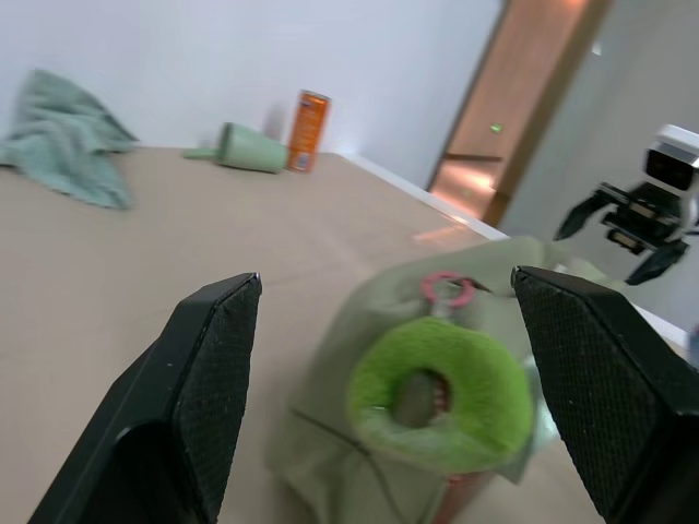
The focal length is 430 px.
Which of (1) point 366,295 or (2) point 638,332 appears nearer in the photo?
(2) point 638,332

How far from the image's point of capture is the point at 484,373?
5.85 inches

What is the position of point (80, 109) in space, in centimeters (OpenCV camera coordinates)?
(-34.9, -19.8, 54.4)

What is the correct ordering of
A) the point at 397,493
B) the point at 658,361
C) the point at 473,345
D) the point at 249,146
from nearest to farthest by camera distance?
the point at 658,361 → the point at 473,345 → the point at 397,493 → the point at 249,146

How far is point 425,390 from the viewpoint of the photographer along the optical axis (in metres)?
0.16

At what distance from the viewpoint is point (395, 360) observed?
0.17 metres

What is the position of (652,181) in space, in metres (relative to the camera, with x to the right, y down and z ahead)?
(0.265, -0.072, 0.372)

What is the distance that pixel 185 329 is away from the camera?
0.235ft

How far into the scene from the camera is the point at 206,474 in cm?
6.7

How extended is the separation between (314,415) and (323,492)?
4.0 cm

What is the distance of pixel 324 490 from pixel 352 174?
73.6 cm

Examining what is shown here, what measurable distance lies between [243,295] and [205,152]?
0.68 meters

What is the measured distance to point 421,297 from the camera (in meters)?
0.20

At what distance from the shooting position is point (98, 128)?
54.0 cm

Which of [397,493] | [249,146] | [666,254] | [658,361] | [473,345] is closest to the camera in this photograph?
[658,361]

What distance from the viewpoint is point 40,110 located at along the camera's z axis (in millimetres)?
513

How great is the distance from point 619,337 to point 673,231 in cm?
38.0

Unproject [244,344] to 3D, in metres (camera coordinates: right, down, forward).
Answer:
(-0.023, 0.017, 0.091)

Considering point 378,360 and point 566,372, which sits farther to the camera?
point 378,360

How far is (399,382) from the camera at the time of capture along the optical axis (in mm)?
170

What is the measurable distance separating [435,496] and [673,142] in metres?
0.34

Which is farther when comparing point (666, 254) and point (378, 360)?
point (666, 254)

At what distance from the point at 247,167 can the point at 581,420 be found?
697 mm
